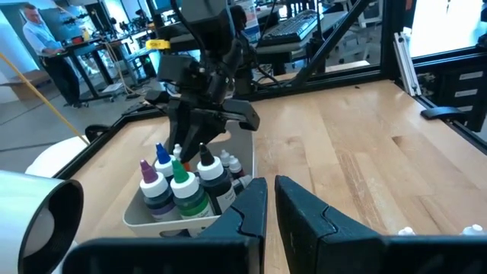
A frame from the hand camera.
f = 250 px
TCP approach distance the small bottle near (192, 201) ... 12 cm
the small bottle near (192, 201) up/down from approach axis (gripper frame) ... down 9 cm
the small bottle near (192, 201) lateral position vs fingertips ... left 7 cm
